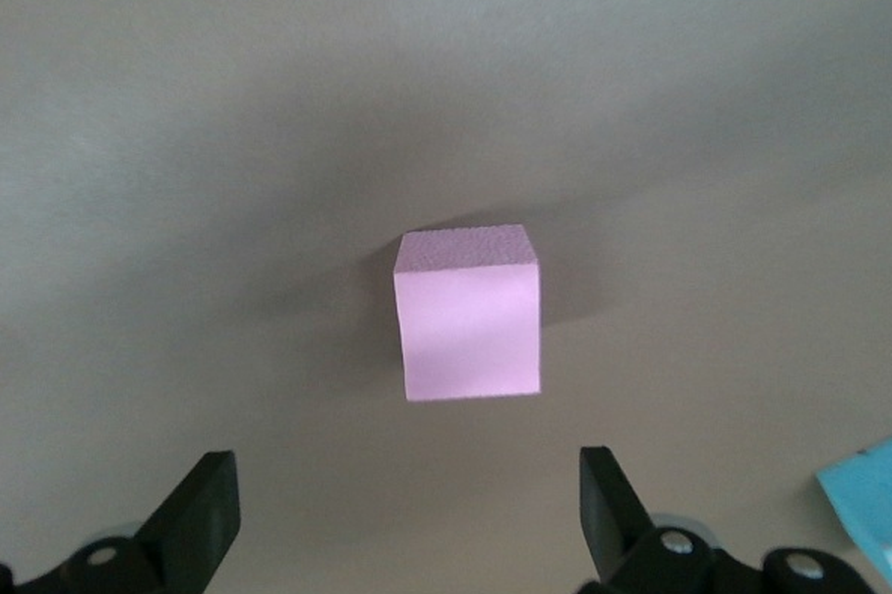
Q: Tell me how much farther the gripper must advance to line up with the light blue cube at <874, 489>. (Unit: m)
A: 0.15m.
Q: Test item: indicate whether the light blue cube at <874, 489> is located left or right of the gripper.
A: Right.
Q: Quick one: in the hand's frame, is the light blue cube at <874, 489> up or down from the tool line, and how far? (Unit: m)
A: 0.10m down.
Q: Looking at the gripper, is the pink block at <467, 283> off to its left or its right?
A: Right.
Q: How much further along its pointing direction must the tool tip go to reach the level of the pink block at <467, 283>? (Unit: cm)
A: 8cm.
